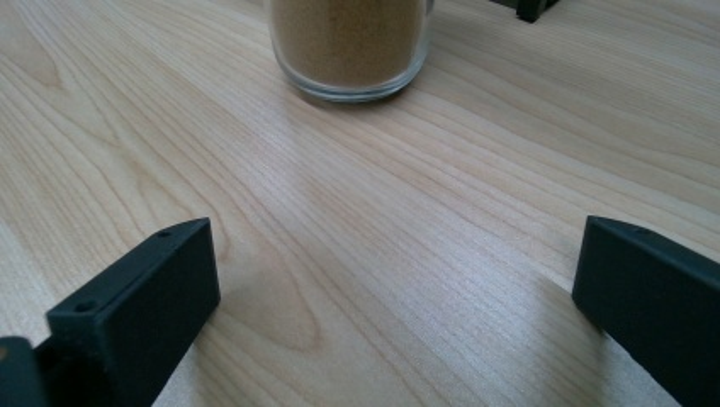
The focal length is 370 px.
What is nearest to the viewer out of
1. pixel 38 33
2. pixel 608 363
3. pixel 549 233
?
pixel 608 363

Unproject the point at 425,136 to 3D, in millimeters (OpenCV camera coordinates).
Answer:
(29, -29, 160)

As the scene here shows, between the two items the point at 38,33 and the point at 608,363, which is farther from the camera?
the point at 38,33

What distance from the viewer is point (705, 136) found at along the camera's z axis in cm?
15.9

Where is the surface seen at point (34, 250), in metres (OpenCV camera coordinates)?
(-0.112, 0.016, 0.126)

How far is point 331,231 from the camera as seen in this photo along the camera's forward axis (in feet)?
0.434

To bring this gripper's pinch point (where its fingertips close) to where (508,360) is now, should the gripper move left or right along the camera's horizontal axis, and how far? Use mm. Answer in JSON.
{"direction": "right", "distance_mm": 34}

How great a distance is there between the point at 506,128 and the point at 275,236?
11.0 centimetres

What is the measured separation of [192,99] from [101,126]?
4.0 cm

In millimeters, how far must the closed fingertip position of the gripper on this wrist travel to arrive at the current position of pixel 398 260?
19

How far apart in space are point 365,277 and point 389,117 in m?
0.079

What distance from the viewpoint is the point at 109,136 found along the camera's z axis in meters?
0.159

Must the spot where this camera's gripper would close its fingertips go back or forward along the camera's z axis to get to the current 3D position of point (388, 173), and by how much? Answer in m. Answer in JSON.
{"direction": "forward", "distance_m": 0.036}

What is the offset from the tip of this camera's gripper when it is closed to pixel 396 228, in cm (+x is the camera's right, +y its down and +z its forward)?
(0.5, 0.2, 2.1)

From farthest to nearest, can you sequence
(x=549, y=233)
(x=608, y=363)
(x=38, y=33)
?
1. (x=38, y=33)
2. (x=549, y=233)
3. (x=608, y=363)

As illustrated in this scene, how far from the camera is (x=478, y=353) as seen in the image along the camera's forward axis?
0.107 metres

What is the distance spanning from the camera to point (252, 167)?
0.492 feet

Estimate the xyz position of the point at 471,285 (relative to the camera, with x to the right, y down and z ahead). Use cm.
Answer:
(3.6, 2.7, 12.0)

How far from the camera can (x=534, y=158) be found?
152mm

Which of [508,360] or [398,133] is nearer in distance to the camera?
[508,360]

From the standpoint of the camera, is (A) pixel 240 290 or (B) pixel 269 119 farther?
(B) pixel 269 119

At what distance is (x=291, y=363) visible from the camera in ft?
0.346

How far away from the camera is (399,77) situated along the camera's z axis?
0.523 feet

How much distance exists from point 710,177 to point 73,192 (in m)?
0.250

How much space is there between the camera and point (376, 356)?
4.20 inches

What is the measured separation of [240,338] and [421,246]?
0.065 metres

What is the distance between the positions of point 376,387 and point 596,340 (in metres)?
0.060
